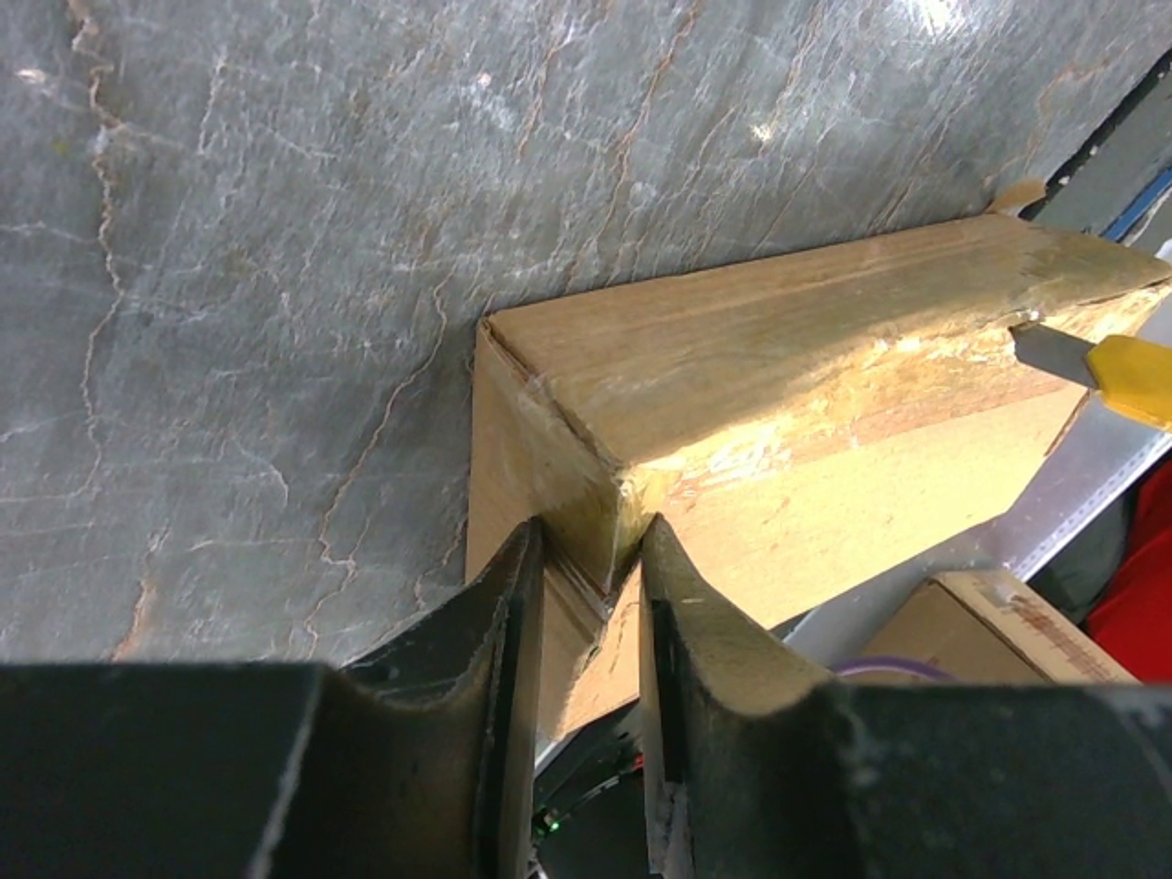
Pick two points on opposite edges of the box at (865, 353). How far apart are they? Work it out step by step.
Physical span ~ 19.8 cm
Edges: (467, 555), (1093, 238)
Span in the image = sqrt((1093 - 467)**2 + (555 - 238)**2) = 702 px
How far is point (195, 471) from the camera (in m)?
0.129
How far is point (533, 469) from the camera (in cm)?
13.5
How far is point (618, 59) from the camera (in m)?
0.122
